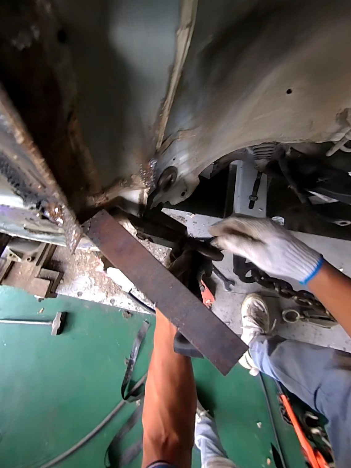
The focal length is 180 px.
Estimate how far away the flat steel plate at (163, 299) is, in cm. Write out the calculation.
Endpoints: (92, 217), (237, 362)
Physical span: about 28.3 cm
Apparent span = sqrt((237 - 92)^2 + (362 - 217)^2) = 205 px
Depth = focal length * physical span / apparent span = 180 * 28.3 / 205 = 24.8 cm
